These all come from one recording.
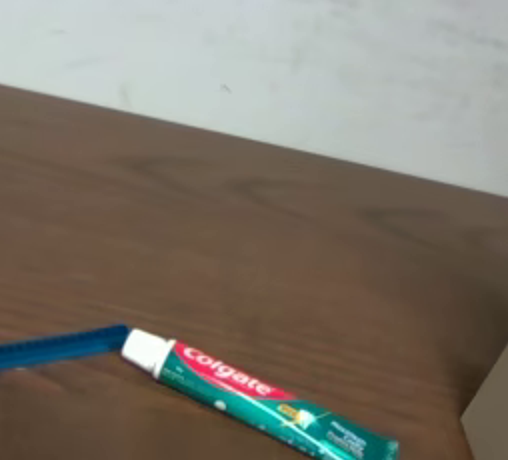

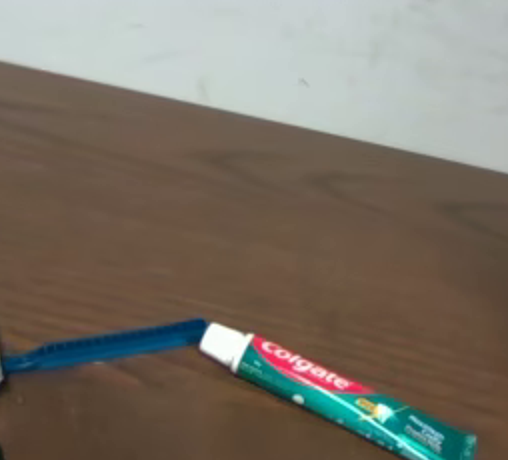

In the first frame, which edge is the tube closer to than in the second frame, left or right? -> left
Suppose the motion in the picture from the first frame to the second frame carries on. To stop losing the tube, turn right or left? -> right
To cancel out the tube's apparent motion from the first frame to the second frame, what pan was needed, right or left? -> right
